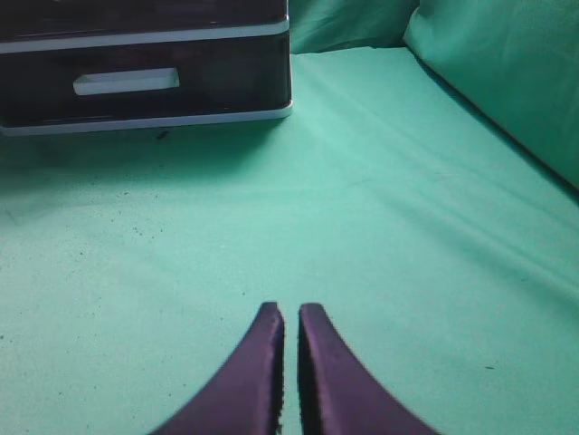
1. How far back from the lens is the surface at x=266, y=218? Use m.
0.353 meters
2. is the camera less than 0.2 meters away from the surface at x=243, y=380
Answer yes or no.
yes
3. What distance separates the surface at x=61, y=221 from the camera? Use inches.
14.6 inches
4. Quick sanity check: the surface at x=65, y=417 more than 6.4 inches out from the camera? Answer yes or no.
yes
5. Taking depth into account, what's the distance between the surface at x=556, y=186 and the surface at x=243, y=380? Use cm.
36.8 centimeters
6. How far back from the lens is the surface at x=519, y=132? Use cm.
41.7 centimeters
